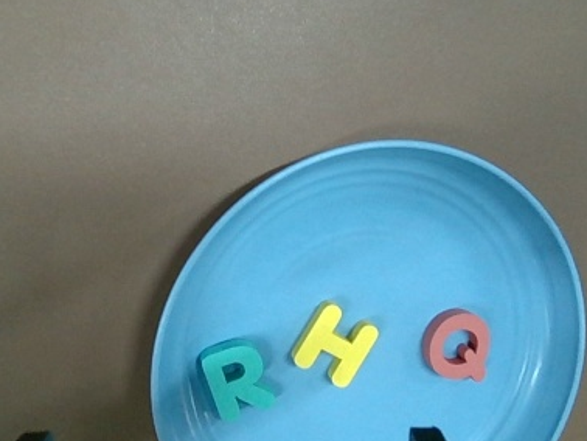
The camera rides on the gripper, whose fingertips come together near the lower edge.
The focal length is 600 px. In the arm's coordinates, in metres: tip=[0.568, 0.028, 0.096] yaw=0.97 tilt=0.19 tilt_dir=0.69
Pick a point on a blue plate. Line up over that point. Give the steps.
Blue plate: at (426, 232)
Going straight down, the gripper lands at: (204, 323)
Gap right in the image ≈ 0.102 m
Gap up in the image ≈ 0.033 m
Image right, in the arm's axes = (cos(yaw), sin(yaw)) = (cos(0.97), sin(0.97)) = (0.565, 0.825)
Image up, in the arm's axes = (-sin(yaw), cos(yaw)) = (-0.825, 0.565)
Move = gap right · image right + gap up · image up = 0.102 · (0.565, 0.825) + 0.033 · (-0.825, 0.565) = (0.030, 0.103) m
Goal = tip + move = (0.568, 0.028) + (0.030, 0.103) = (0.598, 0.131) m
Length of the move = √(0.030² + 0.103²) = 0.107 m
Already lined up (within 0.02 m)? 0.107 ≥ 0.02, so no
